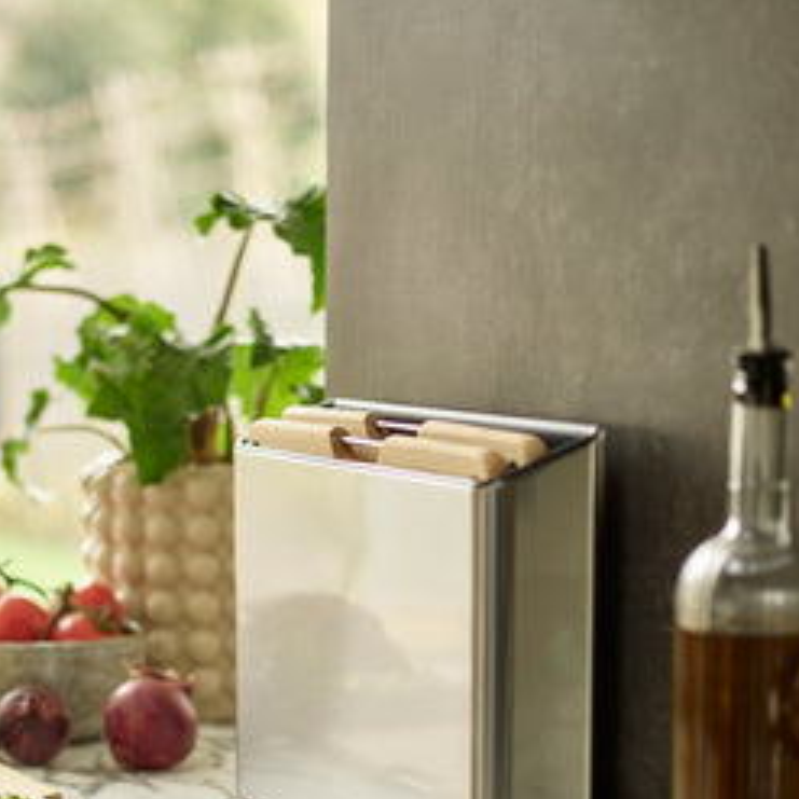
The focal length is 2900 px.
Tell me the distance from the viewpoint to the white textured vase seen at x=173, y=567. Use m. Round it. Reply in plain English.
Depth: 2.0 m.

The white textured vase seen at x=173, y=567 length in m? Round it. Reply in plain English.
Roughly 0.2 m at its longest.

